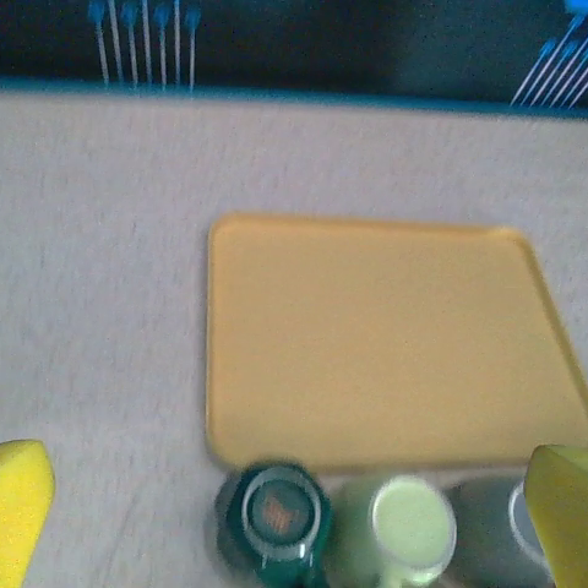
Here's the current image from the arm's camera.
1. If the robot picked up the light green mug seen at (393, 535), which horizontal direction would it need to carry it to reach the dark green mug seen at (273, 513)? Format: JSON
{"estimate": "left"}
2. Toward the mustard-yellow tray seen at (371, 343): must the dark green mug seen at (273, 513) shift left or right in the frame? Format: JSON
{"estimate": "right"}
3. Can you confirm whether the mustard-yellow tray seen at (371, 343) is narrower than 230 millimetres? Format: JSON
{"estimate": false}
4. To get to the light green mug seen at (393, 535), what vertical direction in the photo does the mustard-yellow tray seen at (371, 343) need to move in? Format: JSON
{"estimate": "down"}
